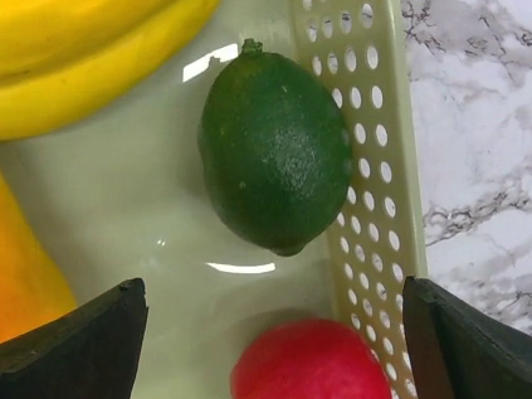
<question>From the camera's view, is the gripper positioned to the right of the slotted basket @ (108, 186)?</question>
<answer>yep</answer>
<question>Which direction, right or left, gets the green fruit @ (273, 139) over to the banana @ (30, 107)?</question>
<answer>left</answer>
<question>To drag the banana across to the slotted basket @ (108, 186), does it go up or down in the image?</question>
<answer>down</answer>
